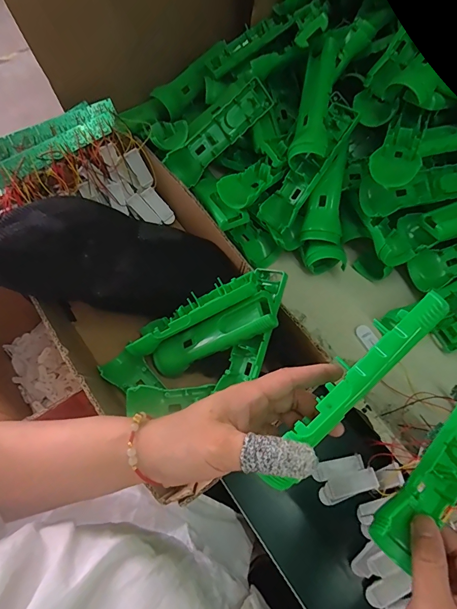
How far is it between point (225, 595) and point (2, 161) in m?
0.513

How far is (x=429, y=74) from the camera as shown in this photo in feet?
1.235

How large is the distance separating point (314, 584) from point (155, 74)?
0.764 meters

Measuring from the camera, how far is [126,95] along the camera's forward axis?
1.960 feet

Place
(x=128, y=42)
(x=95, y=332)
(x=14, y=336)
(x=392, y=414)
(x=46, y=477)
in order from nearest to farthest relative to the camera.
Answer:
(x=46, y=477) → (x=392, y=414) → (x=95, y=332) → (x=128, y=42) → (x=14, y=336)

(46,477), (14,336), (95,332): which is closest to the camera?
(46,477)

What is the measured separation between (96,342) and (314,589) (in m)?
0.416

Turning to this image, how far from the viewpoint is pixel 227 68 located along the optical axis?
1.613ft

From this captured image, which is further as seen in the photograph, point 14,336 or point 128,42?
point 14,336

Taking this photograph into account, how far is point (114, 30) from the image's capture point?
505 millimetres

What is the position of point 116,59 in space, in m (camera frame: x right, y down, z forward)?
(-0.163, -0.356, 0.540)

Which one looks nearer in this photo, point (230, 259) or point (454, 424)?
point (454, 424)

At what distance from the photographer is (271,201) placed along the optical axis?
47.6 cm

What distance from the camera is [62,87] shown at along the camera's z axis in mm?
527

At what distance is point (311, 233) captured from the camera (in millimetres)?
447

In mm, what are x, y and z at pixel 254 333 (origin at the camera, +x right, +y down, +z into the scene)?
(27, 30, 389)

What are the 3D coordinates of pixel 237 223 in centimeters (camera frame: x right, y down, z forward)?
(1.2, -10.0, 45.6)

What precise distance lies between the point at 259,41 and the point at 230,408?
1.535 feet

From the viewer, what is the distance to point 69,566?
0.209 meters

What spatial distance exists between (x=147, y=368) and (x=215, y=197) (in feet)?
0.768

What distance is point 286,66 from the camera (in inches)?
19.08

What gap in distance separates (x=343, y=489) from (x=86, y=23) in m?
0.649

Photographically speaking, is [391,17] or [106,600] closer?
[106,600]
